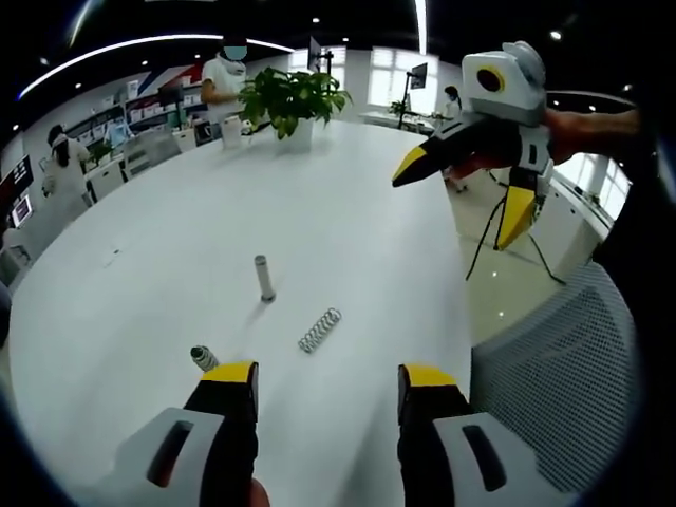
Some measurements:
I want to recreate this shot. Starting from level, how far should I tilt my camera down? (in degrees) 39
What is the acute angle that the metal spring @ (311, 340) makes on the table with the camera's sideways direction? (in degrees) 55
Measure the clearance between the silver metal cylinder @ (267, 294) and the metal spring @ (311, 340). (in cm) 5.7
